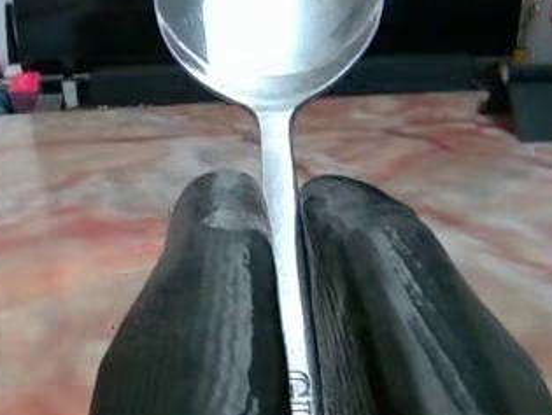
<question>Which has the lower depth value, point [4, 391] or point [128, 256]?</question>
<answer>Point [4, 391]</answer>
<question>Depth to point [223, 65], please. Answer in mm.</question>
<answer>Approximately 124 mm</answer>
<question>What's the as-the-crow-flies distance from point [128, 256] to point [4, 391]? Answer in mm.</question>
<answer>Approximately 148 mm</answer>
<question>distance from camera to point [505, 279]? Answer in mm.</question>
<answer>Approximately 418 mm</answer>
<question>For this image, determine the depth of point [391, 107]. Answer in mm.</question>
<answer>Approximately 779 mm</answer>
